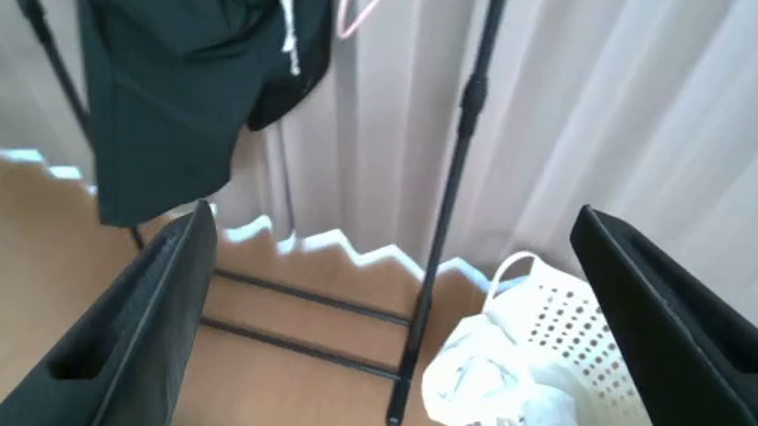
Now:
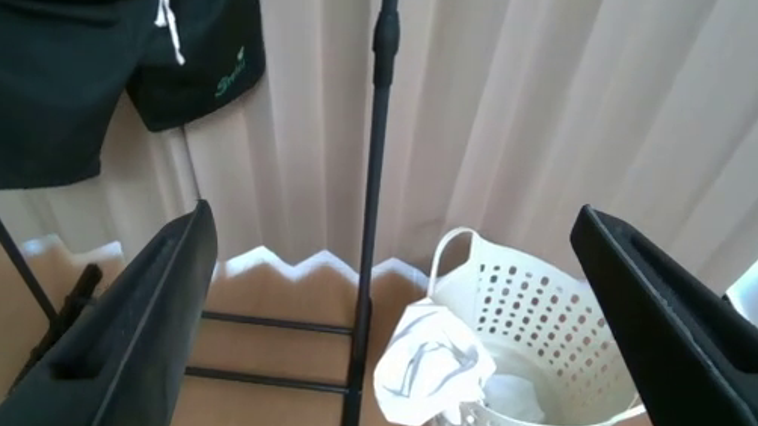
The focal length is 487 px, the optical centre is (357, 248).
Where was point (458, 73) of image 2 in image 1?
[543, 103]
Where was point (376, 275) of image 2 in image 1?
[439, 273]
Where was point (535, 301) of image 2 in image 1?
[587, 326]
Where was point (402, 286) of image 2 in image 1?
[463, 284]
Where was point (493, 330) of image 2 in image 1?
[543, 343]
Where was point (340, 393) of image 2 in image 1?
[392, 379]
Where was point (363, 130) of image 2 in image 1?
[444, 145]
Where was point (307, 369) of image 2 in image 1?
[364, 351]
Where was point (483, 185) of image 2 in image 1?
[555, 206]
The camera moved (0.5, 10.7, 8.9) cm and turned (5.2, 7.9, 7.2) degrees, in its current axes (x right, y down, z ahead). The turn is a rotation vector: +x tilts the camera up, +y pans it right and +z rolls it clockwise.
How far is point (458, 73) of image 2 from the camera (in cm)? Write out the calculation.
In image 1: (543, 103)
Lens distortion: small
Corrected for the turn = (543, 103) rotated by (-5.2, -7.9, -7.2) degrees = (451, 138)
Parallax in y = 138 - 73 = 65 px
Pixels from centre = 138 - 248 = -110 px
Depth = (focal length × move down - pixels from centre × move ahead) / parallax = (487 × 10.7 - (-110) × 8.9) / 65 = (5210.9 - (-979)) / 65 = 6189.9 / 65 = 95.2 cm
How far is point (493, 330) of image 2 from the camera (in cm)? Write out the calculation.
In image 1: (543, 343)
Lens distortion: small
Corrected for the turn = (543, 343) rotated by (-5.2, -7.9, -7.2) degrees = (485, 365)
Parallax in y = 365 - 330 = 35 px
Pixels from centre = 365 - 248 = 117 px
Depth = (focal length × move down - pixels from centre × move ahead) / parallax = (487 × 10.7 - 117 × 8.9) / 35 = (5210.9 - 1041.3) / 35 = 4169.6 / 35 = 119.1 cm
